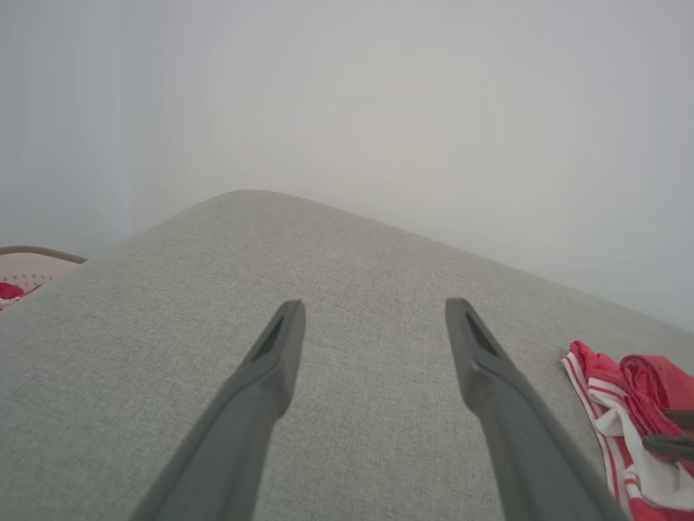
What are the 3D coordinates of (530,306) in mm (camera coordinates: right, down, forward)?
(208, 53, 389)

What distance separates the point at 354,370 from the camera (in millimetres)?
276

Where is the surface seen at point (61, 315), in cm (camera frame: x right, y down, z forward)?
(-20.6, 3.9, 27.3)

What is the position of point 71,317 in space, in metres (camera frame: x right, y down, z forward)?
(-0.199, 0.041, 0.273)

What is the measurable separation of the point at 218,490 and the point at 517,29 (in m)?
0.650

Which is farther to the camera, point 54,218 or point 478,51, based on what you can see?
point 54,218

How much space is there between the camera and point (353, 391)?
26.2cm

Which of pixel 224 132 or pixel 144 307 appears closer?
pixel 144 307

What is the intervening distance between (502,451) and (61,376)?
0.267m

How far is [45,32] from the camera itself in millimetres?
567

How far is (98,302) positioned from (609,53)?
0.703 m

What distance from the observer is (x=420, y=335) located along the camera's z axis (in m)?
0.315

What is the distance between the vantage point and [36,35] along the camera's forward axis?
0.557 metres

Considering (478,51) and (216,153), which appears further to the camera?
(216,153)

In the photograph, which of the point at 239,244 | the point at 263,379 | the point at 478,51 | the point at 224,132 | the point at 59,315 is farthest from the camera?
the point at 224,132

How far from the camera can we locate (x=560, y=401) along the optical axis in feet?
0.915

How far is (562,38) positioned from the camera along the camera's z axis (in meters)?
0.492

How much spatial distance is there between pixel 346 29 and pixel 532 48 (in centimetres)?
29.6

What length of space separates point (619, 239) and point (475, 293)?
43.4 cm

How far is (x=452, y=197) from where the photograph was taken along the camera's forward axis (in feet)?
2.166

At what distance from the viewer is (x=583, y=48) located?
0.490 meters

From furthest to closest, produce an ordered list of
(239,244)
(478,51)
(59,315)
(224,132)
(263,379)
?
(224,132), (478,51), (239,244), (59,315), (263,379)

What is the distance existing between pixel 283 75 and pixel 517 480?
0.698 m
